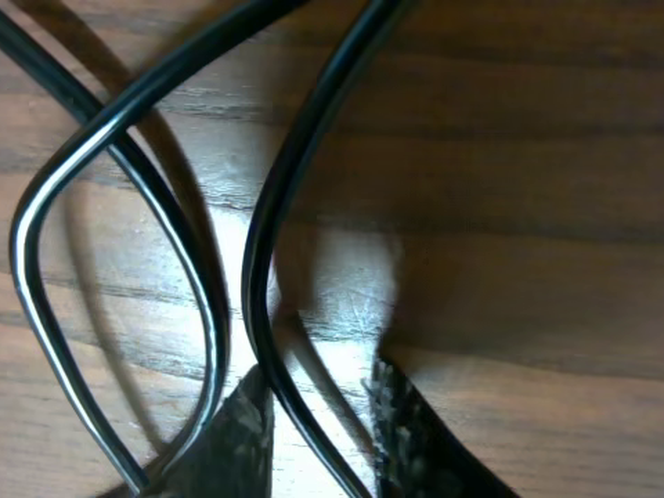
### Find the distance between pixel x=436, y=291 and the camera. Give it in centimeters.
8.6 centimeters from the camera.

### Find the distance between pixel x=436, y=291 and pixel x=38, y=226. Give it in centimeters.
That's roughly 7.6 centimeters.

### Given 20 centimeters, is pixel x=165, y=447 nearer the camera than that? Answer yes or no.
yes

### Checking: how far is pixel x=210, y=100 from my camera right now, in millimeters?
Depth: 71 millimeters.

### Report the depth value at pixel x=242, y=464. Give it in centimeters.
Roughly 6.2 centimeters from the viewpoint.

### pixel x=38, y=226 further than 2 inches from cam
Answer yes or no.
yes

